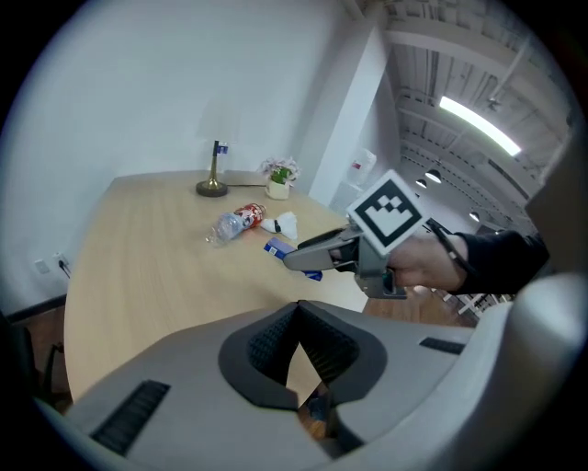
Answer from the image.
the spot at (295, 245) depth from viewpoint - 400 millimetres.
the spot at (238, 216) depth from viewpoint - 322 millimetres.
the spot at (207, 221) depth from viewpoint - 356 millimetres.
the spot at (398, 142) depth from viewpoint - 3211 millimetres.
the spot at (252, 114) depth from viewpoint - 683 millimetres.
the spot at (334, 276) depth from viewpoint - 342 millimetres.
